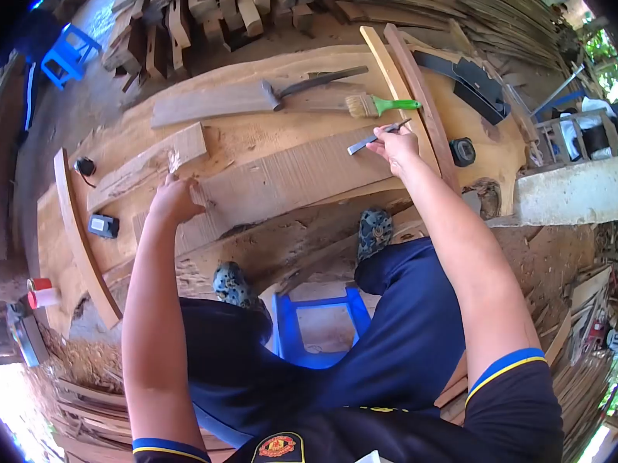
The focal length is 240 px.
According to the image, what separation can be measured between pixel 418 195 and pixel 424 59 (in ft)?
1.834

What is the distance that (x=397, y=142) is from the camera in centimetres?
39.4

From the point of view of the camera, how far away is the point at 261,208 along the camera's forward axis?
1.502 ft

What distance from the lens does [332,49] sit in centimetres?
53.5

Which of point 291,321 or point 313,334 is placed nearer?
point 291,321

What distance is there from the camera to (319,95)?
19.39 inches

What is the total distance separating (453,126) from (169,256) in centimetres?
74.9

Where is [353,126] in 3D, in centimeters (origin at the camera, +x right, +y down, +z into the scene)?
(9.8, -23.8, 49.2)

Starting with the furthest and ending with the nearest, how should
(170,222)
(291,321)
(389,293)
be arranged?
(291,321) → (389,293) → (170,222)

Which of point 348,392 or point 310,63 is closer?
point 348,392

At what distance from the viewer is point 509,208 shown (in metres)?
0.536

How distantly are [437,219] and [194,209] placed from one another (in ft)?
1.298

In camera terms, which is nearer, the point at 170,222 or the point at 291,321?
the point at 170,222

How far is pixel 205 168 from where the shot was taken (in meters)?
0.472

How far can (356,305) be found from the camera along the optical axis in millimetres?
819

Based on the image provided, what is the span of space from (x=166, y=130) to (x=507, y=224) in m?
1.086

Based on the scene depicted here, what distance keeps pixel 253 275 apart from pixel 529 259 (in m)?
1.894

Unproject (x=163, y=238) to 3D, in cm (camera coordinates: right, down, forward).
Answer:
(-20.1, 0.8, 28.3)

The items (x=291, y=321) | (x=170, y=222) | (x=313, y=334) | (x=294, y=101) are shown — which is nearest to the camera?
(x=170, y=222)

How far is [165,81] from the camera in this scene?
2.708ft

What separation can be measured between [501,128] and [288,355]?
990 mm

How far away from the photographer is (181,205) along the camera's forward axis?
344mm

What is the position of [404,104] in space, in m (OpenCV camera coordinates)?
(0.232, -0.314, 0.489)
